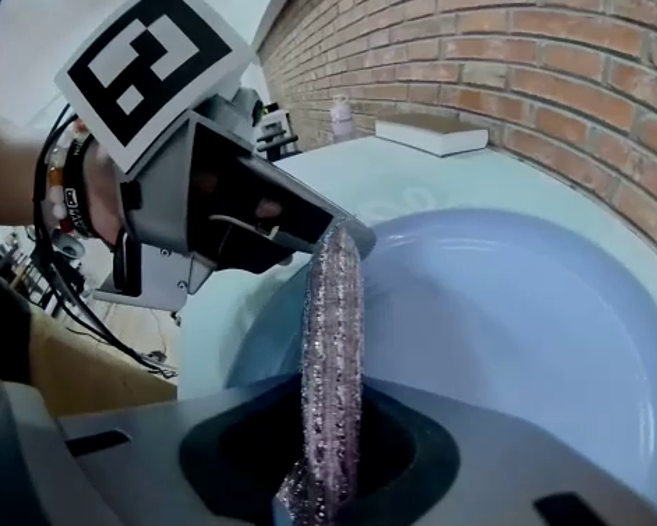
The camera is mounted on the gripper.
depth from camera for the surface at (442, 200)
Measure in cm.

It's 24.1 centimetres away.

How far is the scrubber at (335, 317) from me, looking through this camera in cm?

7.1 centimetres or so.

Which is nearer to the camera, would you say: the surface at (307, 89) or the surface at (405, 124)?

The nearer one is the surface at (405, 124).

